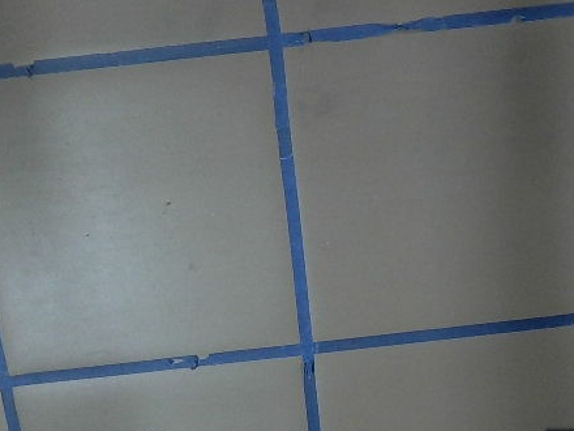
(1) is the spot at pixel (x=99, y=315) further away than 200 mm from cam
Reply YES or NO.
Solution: YES
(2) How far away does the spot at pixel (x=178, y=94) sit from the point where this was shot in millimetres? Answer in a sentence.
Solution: From the lens, the spot at pixel (x=178, y=94) is about 454 mm away.
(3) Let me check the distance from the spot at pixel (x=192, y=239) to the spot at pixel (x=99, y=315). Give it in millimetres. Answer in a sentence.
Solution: A string stretched from the spot at pixel (x=192, y=239) to the spot at pixel (x=99, y=315) would measure 97 mm.
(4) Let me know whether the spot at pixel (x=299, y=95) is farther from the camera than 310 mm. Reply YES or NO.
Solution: YES
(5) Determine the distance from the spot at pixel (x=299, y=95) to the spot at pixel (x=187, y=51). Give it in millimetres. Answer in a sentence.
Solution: From the spot at pixel (x=299, y=95) to the spot at pixel (x=187, y=51) it is 88 mm.
